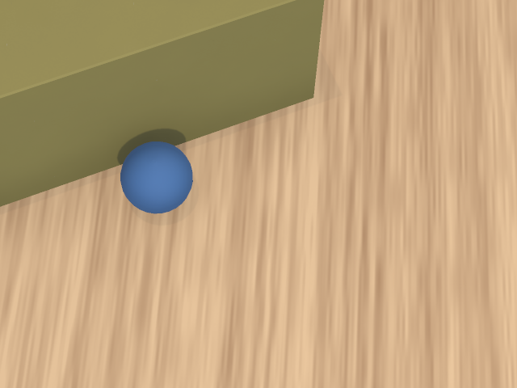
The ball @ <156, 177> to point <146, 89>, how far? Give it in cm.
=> 4.3 cm
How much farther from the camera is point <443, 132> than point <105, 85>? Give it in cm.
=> 8.2 cm
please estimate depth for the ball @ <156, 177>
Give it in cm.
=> 53.5 cm
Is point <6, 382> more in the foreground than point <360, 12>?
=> Yep
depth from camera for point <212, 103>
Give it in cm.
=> 55.4 cm
